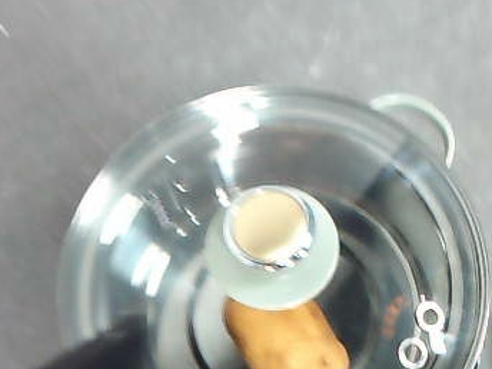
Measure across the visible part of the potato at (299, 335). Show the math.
Real size ≈ 5.7 cm
Opposite edges: (249, 366), (327, 319)
Size in pixels = √((327 - 249)² + (366 - 319)²) = 91 px
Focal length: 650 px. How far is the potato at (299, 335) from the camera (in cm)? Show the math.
Depth = focal length · real size / size in pixels = 650 · 5.7 / 91 = 40.7 cm
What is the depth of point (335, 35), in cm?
63.0
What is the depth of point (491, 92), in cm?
60.6
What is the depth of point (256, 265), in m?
0.323
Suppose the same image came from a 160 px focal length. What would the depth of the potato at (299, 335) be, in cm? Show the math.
Depth = focal length · real size / size in pixels = 160 · 5.7 / 91 = 10.0 cm
